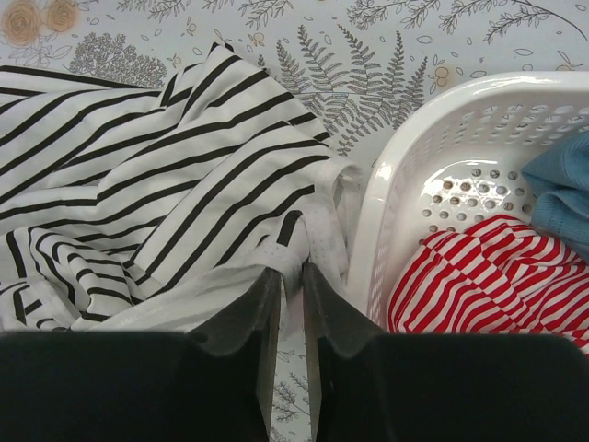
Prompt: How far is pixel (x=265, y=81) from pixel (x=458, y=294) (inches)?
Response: 7.3 in

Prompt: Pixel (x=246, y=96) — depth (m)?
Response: 0.241 m

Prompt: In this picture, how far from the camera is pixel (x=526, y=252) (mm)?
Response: 232 mm

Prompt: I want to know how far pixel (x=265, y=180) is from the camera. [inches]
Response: 9.1 in

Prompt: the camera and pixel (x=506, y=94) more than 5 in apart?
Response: Yes

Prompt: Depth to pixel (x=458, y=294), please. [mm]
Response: 227 mm

